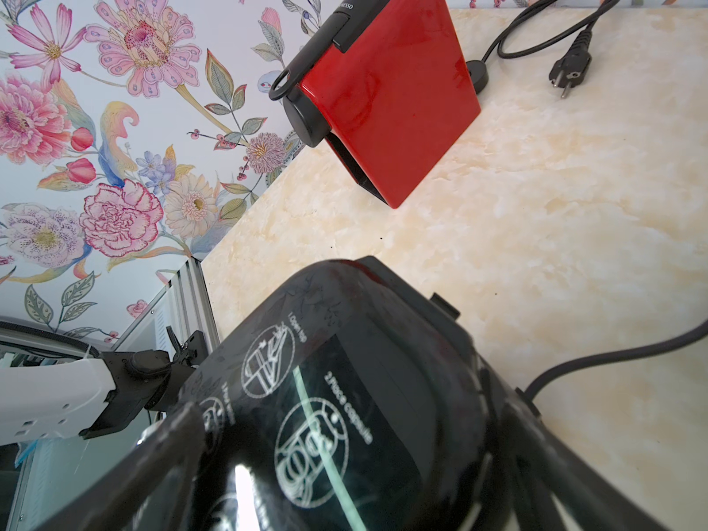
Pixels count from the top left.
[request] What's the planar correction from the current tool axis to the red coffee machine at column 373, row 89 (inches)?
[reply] 0.9 right, 3.7 up
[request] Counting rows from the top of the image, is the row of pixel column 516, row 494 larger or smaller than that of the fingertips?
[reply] Larger.
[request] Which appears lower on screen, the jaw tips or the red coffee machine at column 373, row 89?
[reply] The jaw tips.
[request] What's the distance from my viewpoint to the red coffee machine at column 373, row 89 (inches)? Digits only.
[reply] 13.1
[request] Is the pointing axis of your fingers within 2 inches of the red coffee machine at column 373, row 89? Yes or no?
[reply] No.
